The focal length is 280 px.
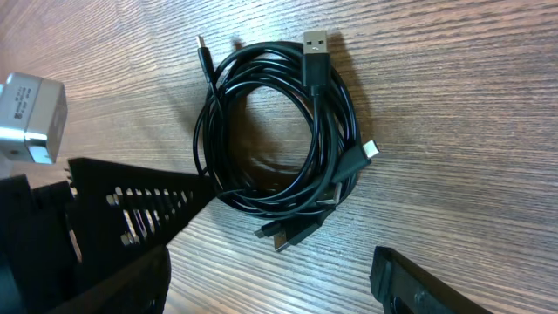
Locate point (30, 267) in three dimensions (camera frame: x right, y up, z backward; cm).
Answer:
(-10.3, -4.6, -11.7)

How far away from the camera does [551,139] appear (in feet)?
0.37

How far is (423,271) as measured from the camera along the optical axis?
0.07m

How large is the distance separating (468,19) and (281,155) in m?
0.12

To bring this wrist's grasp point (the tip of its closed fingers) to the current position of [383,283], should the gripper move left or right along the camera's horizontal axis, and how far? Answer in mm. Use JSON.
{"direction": "right", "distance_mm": 34}

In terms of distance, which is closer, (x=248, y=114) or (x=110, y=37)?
(x=248, y=114)

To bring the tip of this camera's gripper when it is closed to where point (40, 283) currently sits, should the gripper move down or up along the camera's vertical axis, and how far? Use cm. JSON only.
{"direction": "down", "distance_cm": 1.8}

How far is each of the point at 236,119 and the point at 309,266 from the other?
119 millimetres

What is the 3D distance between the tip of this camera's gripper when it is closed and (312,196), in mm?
67

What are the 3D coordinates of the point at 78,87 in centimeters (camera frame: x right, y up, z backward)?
(-23.2, 8.0, -32.8)

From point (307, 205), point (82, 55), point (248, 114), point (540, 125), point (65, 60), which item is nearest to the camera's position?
point (540, 125)

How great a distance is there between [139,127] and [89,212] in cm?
16.1

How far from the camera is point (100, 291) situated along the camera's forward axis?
2.43 inches

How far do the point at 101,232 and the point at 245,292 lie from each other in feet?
0.52

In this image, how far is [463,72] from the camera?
0.12 m

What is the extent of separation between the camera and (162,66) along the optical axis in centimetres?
23.3

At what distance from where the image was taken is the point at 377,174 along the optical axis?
15.8 centimetres

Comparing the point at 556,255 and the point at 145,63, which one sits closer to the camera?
the point at 556,255

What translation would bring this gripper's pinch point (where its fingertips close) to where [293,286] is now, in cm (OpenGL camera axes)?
(1.4, -6.7, -12.5)

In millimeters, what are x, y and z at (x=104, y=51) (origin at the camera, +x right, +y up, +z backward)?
(-169, 104, -276)

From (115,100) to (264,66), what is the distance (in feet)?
0.66

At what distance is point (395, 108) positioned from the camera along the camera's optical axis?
0.14 metres

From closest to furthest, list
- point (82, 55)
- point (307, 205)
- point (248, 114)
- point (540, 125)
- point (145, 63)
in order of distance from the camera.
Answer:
point (540, 125) → point (307, 205) → point (248, 114) → point (145, 63) → point (82, 55)

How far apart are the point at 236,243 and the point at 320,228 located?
0.289 feet

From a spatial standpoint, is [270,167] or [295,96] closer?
[295,96]

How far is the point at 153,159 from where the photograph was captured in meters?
0.28

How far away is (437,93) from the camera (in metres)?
0.13
